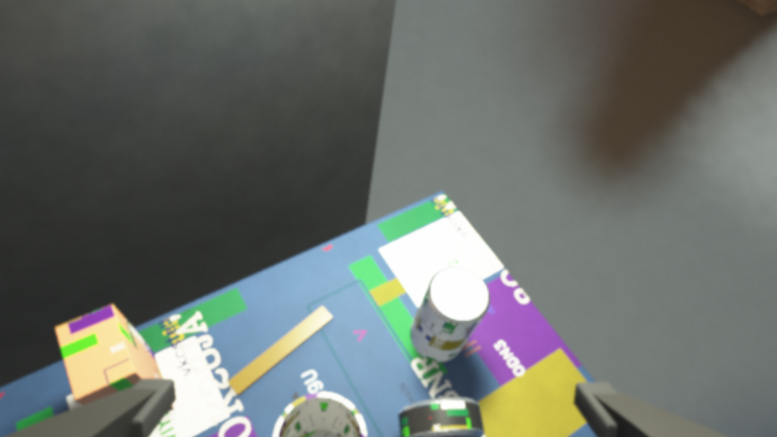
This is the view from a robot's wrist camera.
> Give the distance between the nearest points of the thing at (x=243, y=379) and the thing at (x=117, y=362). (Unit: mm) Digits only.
59
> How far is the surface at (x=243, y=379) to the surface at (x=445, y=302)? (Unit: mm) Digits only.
242
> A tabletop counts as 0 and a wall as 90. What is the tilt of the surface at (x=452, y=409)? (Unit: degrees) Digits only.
5
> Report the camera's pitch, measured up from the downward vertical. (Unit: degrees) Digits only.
35
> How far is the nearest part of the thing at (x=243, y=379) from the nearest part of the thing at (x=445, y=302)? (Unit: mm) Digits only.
96
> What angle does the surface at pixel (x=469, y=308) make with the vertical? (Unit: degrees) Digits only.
90
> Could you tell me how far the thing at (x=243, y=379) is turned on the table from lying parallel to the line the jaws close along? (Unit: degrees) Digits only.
45
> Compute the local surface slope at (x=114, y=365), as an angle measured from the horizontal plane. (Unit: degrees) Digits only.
0
